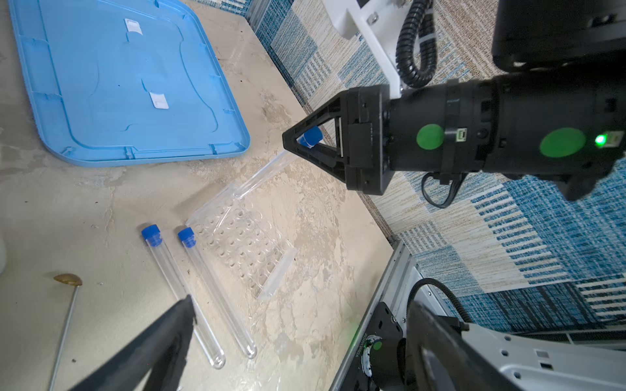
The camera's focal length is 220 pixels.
- On which side, left or right, of the fingers is the tube at (x=159, y=250)?
- Left.
- Determine if the end effector, advanced 8 centimetres along its pointing direction, would still be short of the tube at (x=159, y=250). Answer yes or no.
- Yes.
